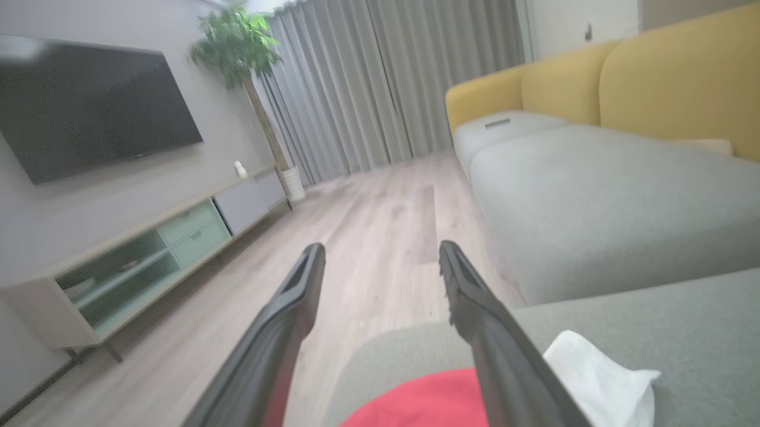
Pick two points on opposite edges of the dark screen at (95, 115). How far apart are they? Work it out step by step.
Real size: about 76.6 cm
Edges: (77, 42), (108, 165)
Apparent size = sqrt((108 - 77)^2 + (165 - 42)^2) = 127 px
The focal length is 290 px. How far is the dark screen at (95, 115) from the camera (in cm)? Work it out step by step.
Distance from the camera = focal length * real size / apparent size = 290 * 76.6 / 127 = 174.9 cm
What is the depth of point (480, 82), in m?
2.54
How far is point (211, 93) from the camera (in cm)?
275.4
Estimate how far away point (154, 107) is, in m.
2.06
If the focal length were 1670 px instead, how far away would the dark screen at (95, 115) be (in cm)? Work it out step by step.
Distance from the camera = focal length * real size / apparent size = 1670 * 76.6 / 127 = 1007.3 cm
